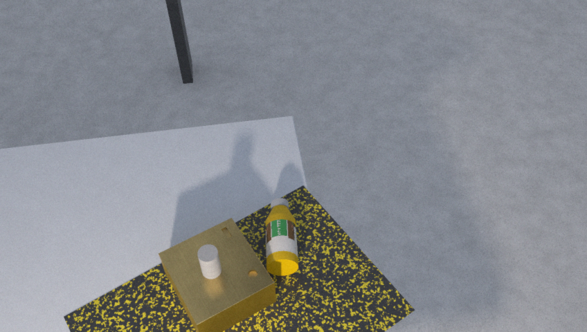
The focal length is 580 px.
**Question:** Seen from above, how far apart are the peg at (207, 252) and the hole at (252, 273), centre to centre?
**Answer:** ~61 millimeters

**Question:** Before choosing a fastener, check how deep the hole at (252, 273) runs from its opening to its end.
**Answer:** ~5 millimeters

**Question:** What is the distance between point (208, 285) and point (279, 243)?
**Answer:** ~129 millimeters

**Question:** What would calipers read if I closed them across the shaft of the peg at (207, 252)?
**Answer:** ~29 millimeters

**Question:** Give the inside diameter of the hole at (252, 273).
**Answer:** ~14 millimeters

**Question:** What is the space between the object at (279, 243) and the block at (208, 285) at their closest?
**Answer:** ~10 millimeters

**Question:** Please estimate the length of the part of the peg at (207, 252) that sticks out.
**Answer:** ~49 millimeters

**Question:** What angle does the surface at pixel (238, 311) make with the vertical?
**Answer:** ~0 deg

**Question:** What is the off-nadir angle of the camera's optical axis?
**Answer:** ~40 deg

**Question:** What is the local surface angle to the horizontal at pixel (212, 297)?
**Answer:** ~0 deg

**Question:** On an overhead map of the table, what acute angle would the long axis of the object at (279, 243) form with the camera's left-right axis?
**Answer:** ~87 deg

